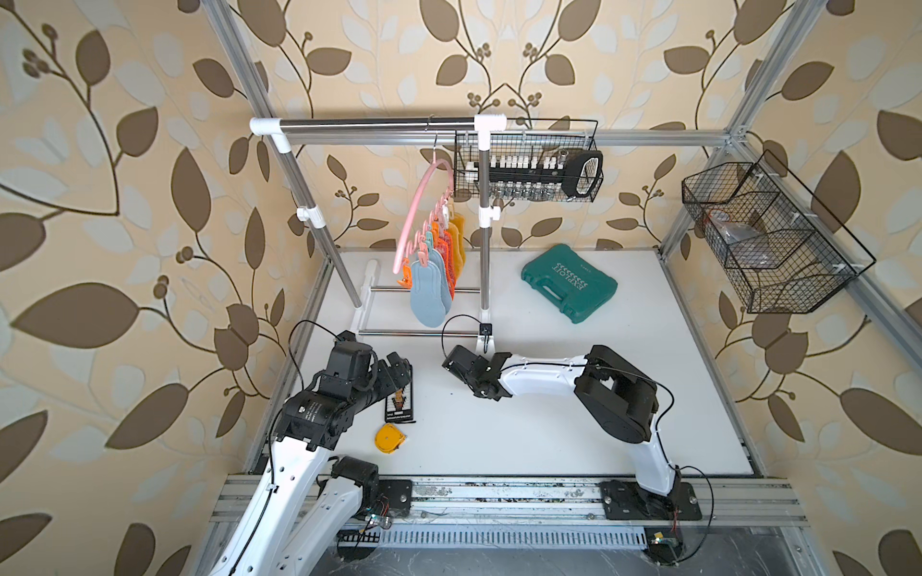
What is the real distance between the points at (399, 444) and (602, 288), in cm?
71.7
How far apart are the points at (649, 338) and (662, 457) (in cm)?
48.0
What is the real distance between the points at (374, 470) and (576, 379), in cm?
43.4
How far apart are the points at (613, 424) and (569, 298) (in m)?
0.556
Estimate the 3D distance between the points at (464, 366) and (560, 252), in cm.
60.4
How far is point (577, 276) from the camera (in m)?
1.081
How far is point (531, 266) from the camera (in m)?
1.124
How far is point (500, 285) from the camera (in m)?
1.123
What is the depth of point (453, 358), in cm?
72.5
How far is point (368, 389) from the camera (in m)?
0.579
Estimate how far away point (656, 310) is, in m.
1.068
